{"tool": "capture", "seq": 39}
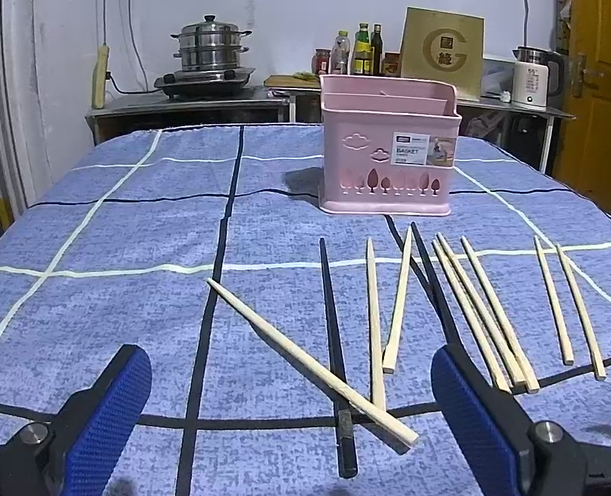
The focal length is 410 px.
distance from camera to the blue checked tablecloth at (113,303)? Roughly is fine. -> 27 cm
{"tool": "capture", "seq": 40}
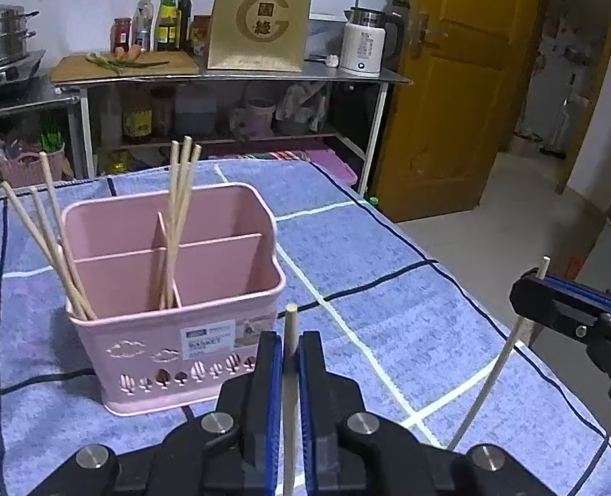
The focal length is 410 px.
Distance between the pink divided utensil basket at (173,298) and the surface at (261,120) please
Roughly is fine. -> 139 cm
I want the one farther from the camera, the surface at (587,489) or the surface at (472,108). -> The surface at (472,108)
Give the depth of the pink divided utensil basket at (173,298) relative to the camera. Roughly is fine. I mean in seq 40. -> 27 cm
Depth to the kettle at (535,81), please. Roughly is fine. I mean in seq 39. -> 123 cm
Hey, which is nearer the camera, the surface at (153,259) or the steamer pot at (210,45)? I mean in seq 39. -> The surface at (153,259)
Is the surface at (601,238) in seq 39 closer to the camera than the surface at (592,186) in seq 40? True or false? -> True
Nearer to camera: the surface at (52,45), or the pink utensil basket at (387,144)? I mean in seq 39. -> The pink utensil basket at (387,144)
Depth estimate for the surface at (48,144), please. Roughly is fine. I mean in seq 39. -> 105 cm
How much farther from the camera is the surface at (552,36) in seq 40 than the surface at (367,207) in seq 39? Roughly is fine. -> 233 cm
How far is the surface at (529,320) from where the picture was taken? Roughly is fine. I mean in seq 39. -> 26 cm
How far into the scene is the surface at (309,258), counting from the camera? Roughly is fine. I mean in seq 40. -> 47 cm
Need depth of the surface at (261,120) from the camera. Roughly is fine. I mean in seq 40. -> 154 cm
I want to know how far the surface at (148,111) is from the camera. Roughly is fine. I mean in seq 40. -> 134 cm
